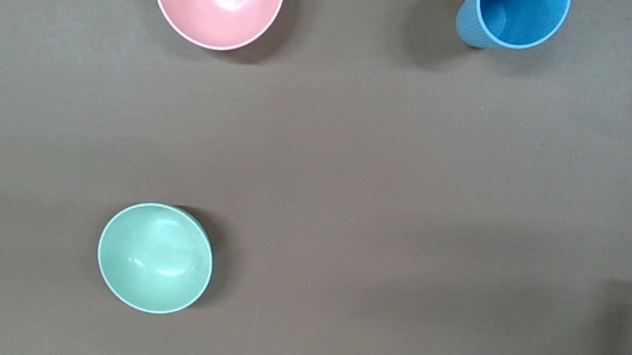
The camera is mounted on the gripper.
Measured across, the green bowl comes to 0.133 meters.
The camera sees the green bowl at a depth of 0.582 meters.
